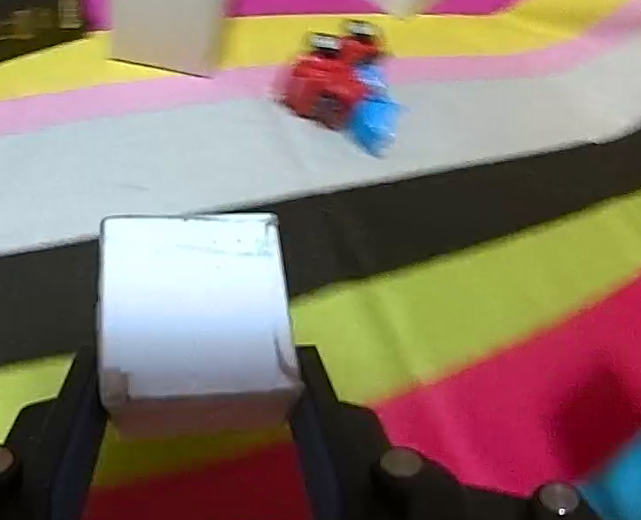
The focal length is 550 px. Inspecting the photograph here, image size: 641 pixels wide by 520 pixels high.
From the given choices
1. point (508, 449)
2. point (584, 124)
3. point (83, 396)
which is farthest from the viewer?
point (584, 124)

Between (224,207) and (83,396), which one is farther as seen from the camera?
(224,207)

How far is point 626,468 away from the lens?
189 millimetres

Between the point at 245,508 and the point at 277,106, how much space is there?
17.1 centimetres

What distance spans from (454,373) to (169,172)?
129 mm

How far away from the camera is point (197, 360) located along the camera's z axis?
103 mm

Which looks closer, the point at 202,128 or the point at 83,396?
the point at 83,396

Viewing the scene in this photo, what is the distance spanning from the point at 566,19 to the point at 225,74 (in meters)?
0.285

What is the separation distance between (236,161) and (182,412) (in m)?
0.130

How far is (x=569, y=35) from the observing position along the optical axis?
36.0cm

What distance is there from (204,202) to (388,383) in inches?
3.61

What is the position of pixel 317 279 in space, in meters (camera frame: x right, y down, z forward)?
(-0.001, 0.007, 0.192)

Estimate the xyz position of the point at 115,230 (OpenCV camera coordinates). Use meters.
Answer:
(-0.043, -0.006, 0.109)

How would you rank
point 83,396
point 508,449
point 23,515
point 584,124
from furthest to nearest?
point 584,124 > point 508,449 > point 83,396 > point 23,515

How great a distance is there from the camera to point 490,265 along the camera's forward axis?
0.223m

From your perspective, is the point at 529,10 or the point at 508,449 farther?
the point at 529,10

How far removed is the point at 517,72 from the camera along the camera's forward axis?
0.334 metres

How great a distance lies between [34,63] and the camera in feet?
0.690

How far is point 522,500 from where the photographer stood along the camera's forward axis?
0.265 ft

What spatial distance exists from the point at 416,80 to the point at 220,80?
0.368 feet

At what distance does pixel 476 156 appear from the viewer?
0.868 ft

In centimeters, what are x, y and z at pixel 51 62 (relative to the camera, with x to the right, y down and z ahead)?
(-11.9, -9.1, 21.4)

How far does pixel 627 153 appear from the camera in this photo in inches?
12.50
